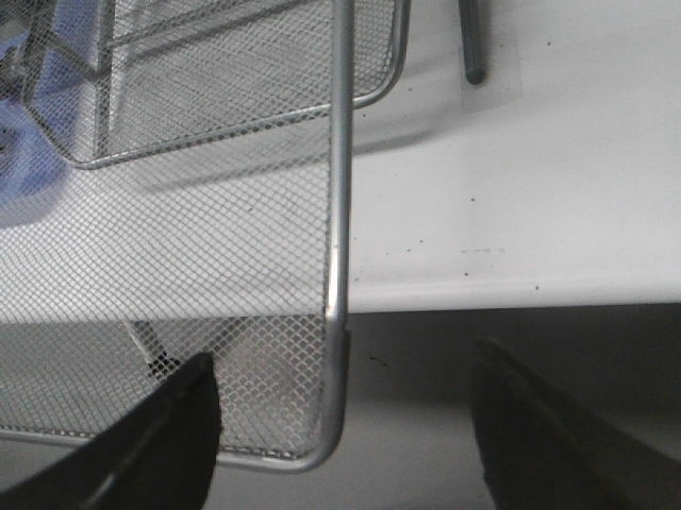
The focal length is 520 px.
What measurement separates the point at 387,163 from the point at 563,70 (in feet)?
0.298

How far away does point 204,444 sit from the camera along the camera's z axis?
10.2 centimetres

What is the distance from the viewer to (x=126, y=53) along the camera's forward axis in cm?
36.6

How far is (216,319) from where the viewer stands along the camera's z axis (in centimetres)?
29.7

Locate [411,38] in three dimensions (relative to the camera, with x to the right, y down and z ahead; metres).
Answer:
(0.036, -0.110, 0.281)

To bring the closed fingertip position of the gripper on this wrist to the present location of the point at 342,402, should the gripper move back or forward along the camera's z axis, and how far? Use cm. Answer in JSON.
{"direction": "forward", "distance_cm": 4.0}

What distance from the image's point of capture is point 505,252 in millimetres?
231

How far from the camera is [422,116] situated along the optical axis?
0.267 meters

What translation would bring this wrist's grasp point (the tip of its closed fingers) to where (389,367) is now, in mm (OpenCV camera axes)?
(86, 203, 873)

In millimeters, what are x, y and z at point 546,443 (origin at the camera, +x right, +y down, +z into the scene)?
(30, 29, 77)

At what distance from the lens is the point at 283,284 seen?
0.281 m

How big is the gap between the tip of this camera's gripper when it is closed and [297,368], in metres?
0.091

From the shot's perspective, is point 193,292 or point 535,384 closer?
point 535,384

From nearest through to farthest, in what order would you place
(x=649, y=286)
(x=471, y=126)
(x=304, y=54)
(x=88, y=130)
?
(x=649, y=286) < (x=471, y=126) < (x=304, y=54) < (x=88, y=130)

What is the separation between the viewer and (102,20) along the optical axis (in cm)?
37.7

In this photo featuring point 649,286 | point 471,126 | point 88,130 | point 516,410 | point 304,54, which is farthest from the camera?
point 88,130

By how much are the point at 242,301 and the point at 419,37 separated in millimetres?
173

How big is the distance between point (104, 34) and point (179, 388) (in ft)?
1.177

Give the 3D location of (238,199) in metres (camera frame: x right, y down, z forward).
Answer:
(-0.063, -0.027, 0.311)

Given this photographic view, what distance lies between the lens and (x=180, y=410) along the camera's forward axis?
9.1cm

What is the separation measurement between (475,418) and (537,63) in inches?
7.51

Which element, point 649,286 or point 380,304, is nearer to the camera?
point 649,286

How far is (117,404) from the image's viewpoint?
0.243 metres

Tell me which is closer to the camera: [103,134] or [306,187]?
[306,187]

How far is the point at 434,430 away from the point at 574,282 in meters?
0.784

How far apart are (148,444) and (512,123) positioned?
0.215 m

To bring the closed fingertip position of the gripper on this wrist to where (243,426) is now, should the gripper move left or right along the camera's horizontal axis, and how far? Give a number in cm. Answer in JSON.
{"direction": "left", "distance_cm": 3.8}
